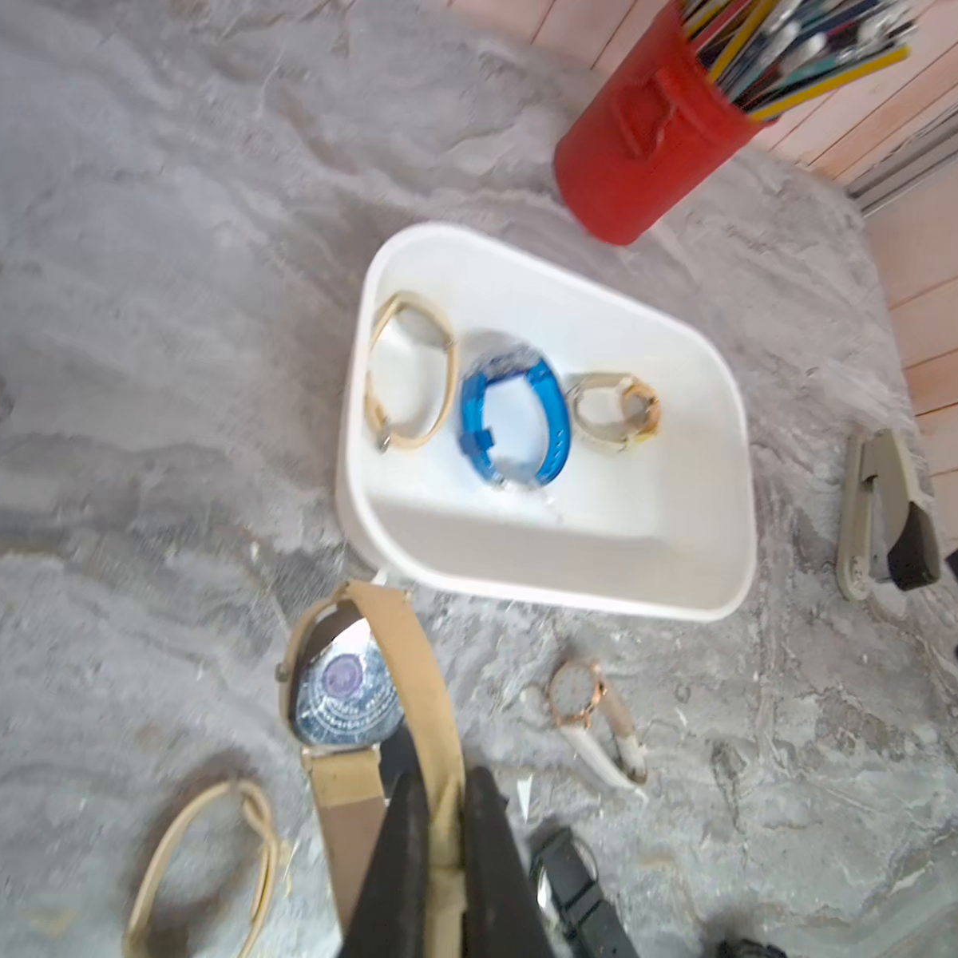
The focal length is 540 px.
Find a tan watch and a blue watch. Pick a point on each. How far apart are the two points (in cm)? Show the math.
Tan watch: pixel (579, 690), depth ≈ 29.0 cm
Blue watch: pixel (521, 361), depth ≈ 29.2 cm
Offset across the image ≈ 16.9 cm
Depth offset = 29.2 - 29.0 = 0.2 cm
Distance = √(offset across the image² + depth offset²) = √(16.9² + 0.2²) = 16.9 cm
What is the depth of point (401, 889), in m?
0.067
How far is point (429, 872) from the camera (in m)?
0.073
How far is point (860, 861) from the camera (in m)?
0.386
